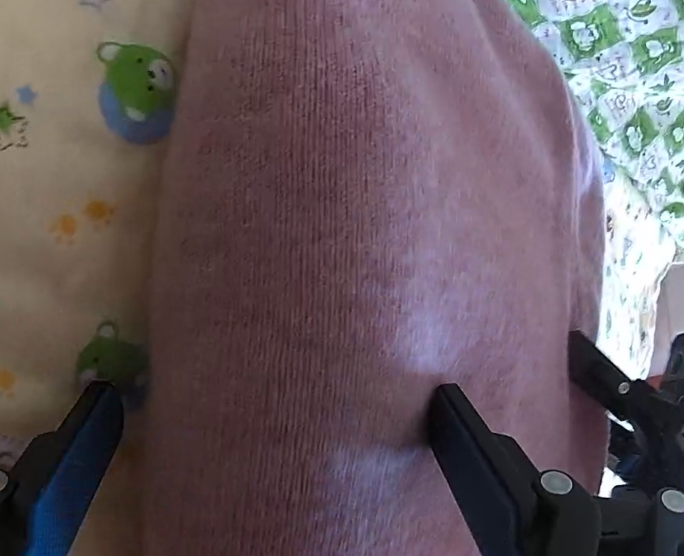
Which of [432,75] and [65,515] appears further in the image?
[432,75]

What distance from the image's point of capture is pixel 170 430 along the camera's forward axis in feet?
0.289

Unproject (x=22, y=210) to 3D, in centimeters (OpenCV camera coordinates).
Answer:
(-7.5, -1.6, 8.8)

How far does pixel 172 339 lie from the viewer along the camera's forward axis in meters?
0.091

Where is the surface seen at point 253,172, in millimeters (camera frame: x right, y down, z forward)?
(-18, -21, 90)

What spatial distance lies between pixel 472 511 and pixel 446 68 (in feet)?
0.400

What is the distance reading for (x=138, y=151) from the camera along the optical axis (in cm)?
11.0

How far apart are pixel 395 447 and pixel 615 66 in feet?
1.263

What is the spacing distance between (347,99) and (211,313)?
54 millimetres

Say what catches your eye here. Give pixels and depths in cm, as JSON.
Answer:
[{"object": "folded pink knitted garment", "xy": [356, 210], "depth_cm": 9.5}]

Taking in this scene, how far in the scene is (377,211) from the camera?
98 millimetres

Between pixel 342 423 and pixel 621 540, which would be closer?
pixel 621 540

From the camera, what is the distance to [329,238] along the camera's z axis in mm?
92

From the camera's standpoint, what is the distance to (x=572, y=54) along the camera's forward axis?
0.313 m

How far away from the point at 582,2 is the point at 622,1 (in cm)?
3.6

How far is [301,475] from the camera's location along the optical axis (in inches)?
3.38

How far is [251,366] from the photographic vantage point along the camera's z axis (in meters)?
0.086

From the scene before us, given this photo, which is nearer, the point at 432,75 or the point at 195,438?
the point at 195,438
